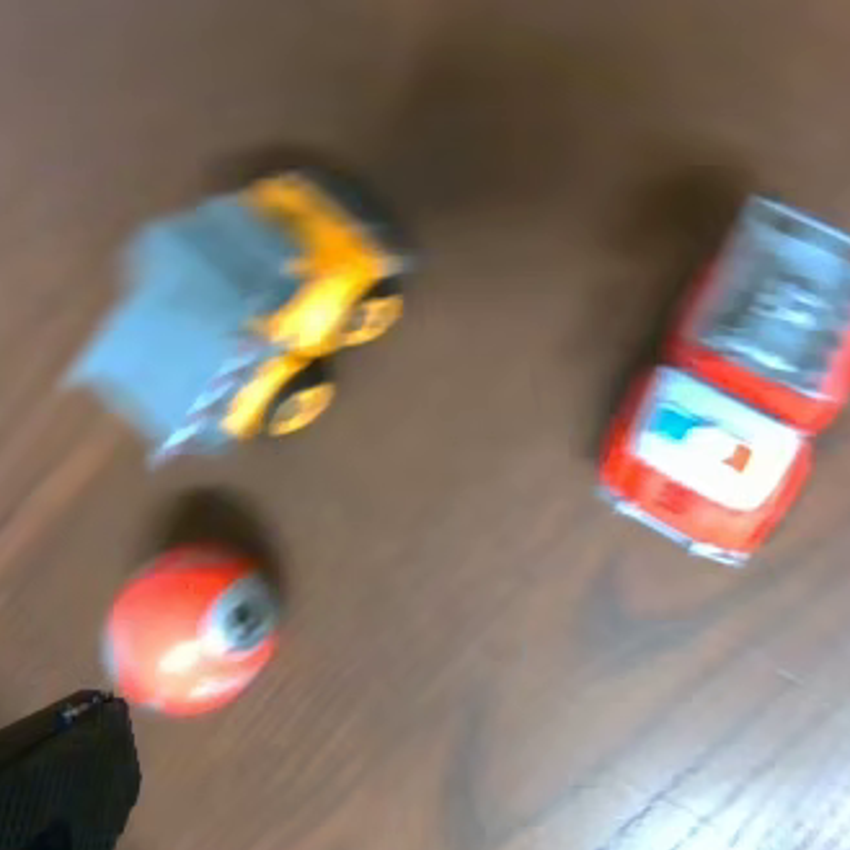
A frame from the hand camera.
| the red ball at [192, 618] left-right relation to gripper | left |
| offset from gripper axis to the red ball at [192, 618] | 11.2 centimeters left, then 9.6 centimeters down |
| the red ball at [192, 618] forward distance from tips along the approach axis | 16.4 centimeters |
